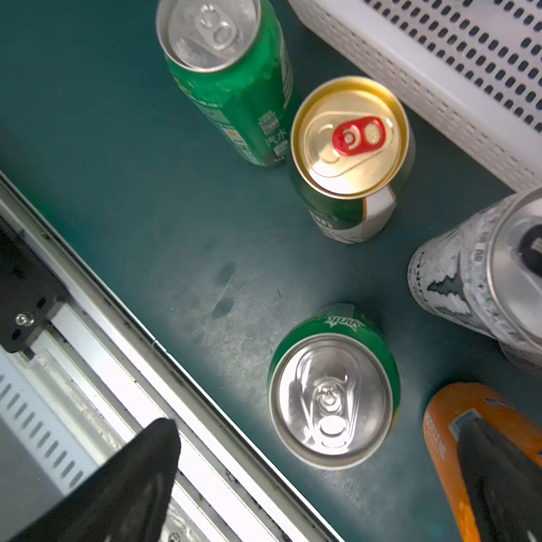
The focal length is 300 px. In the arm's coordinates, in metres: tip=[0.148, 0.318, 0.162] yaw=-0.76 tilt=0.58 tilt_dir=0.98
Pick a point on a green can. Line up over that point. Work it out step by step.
Green can: pixel (332, 401)
Going straight down, the gripper lands at: (323, 399)
Offset right in the image: about 0.004 m
Offset up in the image: about 0.000 m
Image right, in the arm's axes = (cos(yaw), sin(yaw)) = (cos(-0.76), sin(-0.76)) = (0.725, -0.689)
Image up, in the arm's axes = (-sin(yaw), cos(yaw)) = (0.689, 0.725)
Move = offset right * image right + offset up * image up = 0.004 * (0.725, -0.689) + 0.000 * (0.689, 0.725) = (0.003, -0.003) m
Goal = tip + move = (0.148, 0.318) + (0.003, -0.003) = (0.151, 0.315) m
Distance to move = sqrt(0.003^2 + (-0.003)^2) = 0.004 m
Lined up before the move (within 0.02 m)? 0.004 < 0.02, so yes
